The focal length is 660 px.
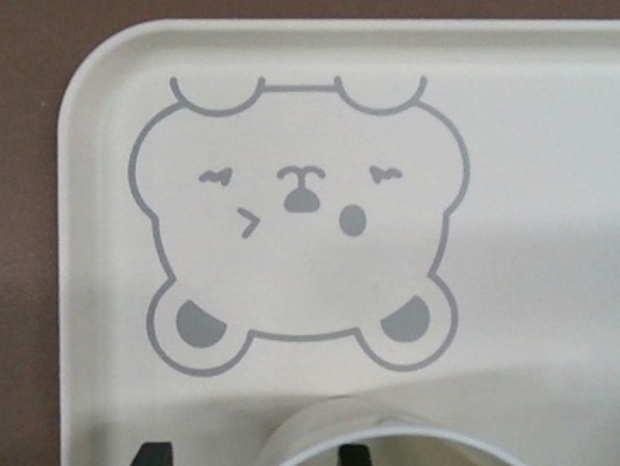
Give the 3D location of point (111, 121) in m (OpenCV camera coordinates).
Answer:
(-0.060, -0.034, 0.199)

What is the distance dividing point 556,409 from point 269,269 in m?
0.099

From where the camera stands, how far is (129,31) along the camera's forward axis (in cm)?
19.0

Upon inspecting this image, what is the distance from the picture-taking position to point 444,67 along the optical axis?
20.8cm

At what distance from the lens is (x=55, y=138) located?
0.202 meters

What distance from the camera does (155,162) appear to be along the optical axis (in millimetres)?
200

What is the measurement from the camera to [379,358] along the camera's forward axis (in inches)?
7.91

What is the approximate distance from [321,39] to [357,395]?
10.9 centimetres

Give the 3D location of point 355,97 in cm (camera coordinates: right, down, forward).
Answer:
(1.4, -4.2, 20.5)

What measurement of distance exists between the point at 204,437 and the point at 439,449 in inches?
2.78

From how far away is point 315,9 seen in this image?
0.209 metres

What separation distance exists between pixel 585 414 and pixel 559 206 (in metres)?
0.065

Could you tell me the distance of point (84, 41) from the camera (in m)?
0.204

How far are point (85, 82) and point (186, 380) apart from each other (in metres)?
0.092

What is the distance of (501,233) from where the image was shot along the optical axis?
0.206 m

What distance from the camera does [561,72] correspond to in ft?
0.689

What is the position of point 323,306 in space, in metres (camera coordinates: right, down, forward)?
(0.004, 0.023, 0.201)

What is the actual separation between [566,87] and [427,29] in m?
0.049
